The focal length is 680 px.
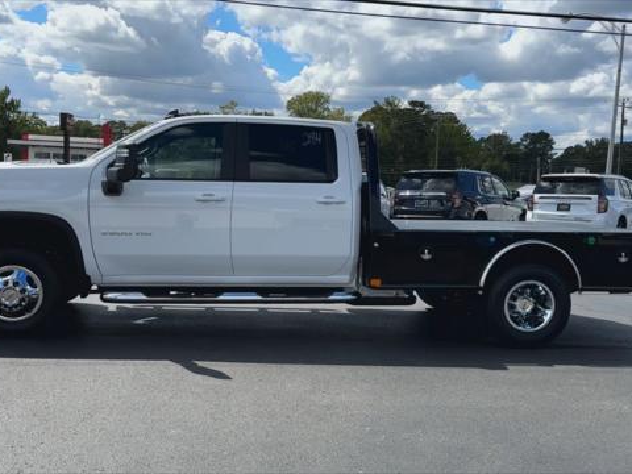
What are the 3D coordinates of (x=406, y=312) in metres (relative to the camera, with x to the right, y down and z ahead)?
(1.14, 0.96, 8.75)

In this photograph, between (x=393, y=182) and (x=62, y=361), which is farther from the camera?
(x=393, y=182)

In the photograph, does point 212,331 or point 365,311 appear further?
point 365,311

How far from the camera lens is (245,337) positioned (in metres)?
6.96

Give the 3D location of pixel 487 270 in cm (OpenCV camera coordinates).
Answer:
(169, 33, 682)

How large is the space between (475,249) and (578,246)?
108 centimetres

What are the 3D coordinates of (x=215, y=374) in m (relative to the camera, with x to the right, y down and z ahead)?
(-0.84, 1.14, 5.63)

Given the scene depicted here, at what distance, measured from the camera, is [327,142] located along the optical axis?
6.68 metres

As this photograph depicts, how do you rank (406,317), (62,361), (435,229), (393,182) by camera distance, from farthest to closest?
1. (393,182)
2. (406,317)
3. (435,229)
4. (62,361)

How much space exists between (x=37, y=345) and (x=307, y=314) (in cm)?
322

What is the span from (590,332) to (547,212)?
9.11 m

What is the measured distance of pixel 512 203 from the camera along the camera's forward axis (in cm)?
1846

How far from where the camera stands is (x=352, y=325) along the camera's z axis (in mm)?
7785

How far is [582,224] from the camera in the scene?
766 cm

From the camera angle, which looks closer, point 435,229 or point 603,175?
point 435,229

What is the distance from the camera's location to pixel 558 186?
16.6 m

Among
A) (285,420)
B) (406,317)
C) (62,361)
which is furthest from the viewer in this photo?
(406,317)

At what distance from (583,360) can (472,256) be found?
56.7 inches

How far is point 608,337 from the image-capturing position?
7.75 m

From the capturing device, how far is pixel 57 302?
6.35 metres

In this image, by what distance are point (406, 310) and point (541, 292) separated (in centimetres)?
227

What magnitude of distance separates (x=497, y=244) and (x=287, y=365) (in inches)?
95.5

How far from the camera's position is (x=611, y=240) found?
23.0ft
